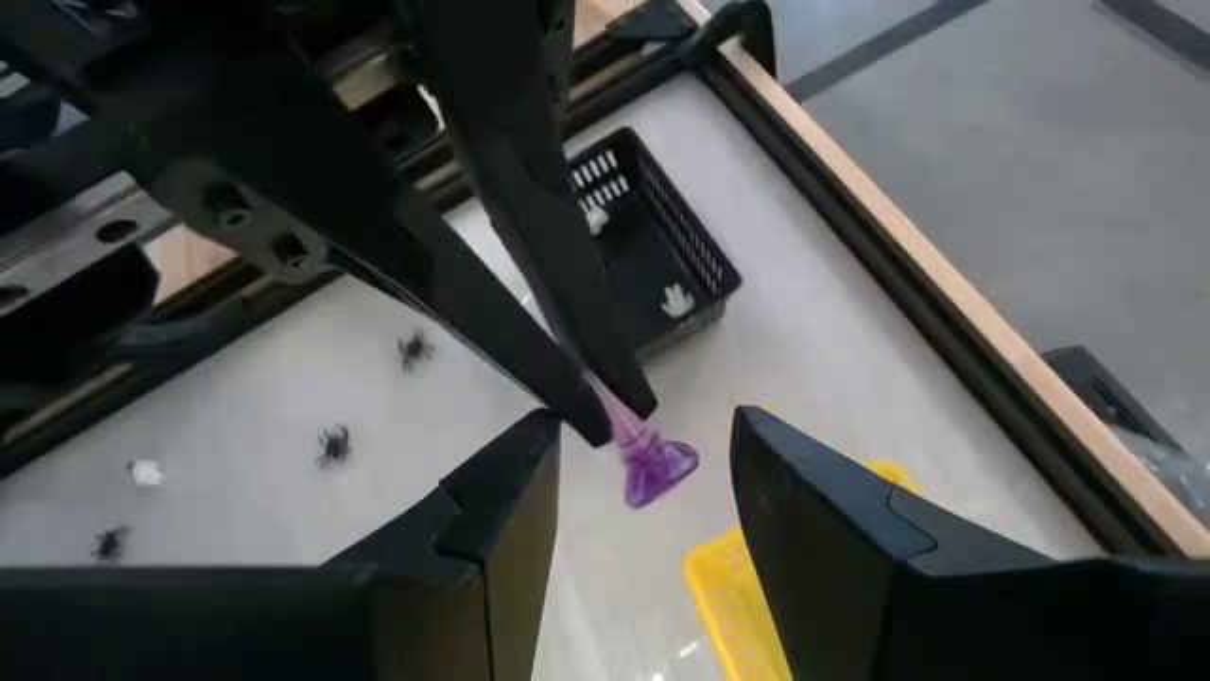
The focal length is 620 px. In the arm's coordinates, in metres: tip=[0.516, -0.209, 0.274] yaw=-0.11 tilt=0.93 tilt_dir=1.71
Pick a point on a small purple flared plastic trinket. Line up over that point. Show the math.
Small purple flared plastic trinket: pixel (656, 466)
Going straight down, the gripper lands at: (661, 442)
Offset right in the picture ~ 0.002 m
Offset up in the picture ~ -0.007 m
Picture right, in the arm's axes = (cos(yaw), sin(yaw)) = (cos(-0.11), sin(-0.11)) = (0.994, -0.110)
Picture up, in the arm's axes = (-sin(yaw), cos(yaw)) = (0.110, 0.994)
Move = offset right * picture right + offset up * picture up = 0.002 * (0.994, -0.110) + (-0.007) * (0.110, 0.994) = (0.001, -0.007) m
Goal = tip + move = (0.516, -0.209) + (0.001, -0.007) = (0.517, -0.216) m
Distance to move = sqrt(0.001**2 + (-0.007)**2) = 0.007 m
Already lined up (within 0.02 m)? 0.007 < 0.02, so yes
